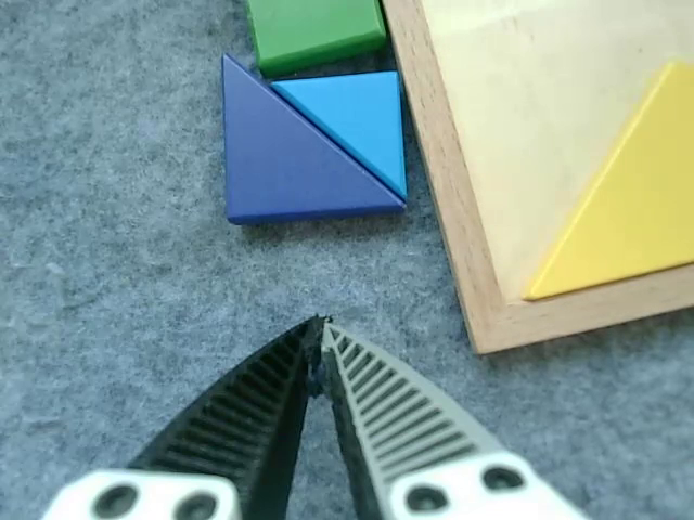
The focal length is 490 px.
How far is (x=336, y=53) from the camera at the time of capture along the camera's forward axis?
0.13m

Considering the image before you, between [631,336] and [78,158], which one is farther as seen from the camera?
[78,158]

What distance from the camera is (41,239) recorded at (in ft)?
0.47

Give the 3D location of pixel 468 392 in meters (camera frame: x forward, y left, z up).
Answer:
(0.127, -0.032, -0.034)

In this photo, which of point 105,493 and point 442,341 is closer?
point 105,493

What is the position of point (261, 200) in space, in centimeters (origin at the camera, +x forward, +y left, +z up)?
(12.7, 2.2, 1.6)

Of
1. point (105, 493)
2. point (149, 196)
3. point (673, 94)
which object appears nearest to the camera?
point (105, 493)

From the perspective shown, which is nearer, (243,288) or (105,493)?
(105,493)

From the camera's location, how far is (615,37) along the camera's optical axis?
127 mm

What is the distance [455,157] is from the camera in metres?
0.12

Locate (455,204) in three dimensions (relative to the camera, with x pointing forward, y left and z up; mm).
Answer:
(122, -27, 14)

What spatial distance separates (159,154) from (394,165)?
0.225 ft

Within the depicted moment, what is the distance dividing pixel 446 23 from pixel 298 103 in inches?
1.79

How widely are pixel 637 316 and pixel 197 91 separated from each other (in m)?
0.13

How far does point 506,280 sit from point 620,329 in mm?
31

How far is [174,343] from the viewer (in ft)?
0.45

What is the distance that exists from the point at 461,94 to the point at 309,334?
7.4 centimetres

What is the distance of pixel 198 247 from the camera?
0.14m

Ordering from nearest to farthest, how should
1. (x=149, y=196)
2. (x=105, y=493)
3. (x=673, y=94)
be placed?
1. (x=105, y=493)
2. (x=673, y=94)
3. (x=149, y=196)

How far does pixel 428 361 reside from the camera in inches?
5.08

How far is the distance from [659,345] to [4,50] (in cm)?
20.5

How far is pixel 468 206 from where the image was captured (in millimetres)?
122

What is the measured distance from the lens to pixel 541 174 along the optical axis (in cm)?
12.6
